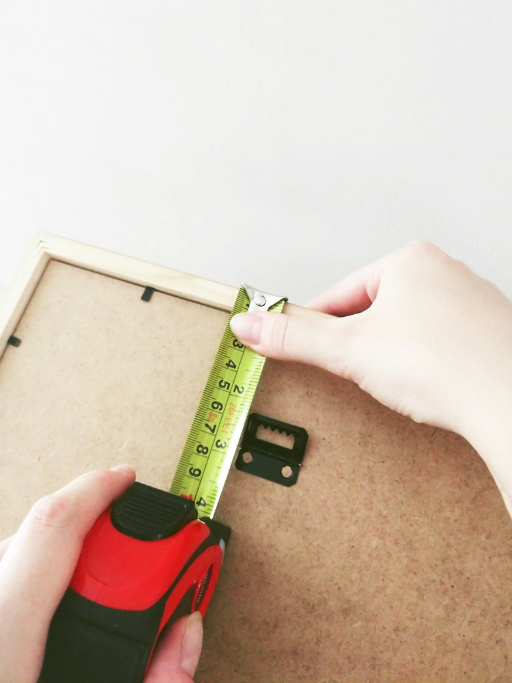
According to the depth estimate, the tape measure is 29.5 centimetres from the camera.
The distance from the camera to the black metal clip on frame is 29.1 centimetres.
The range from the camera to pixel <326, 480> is 28.8 centimetres.
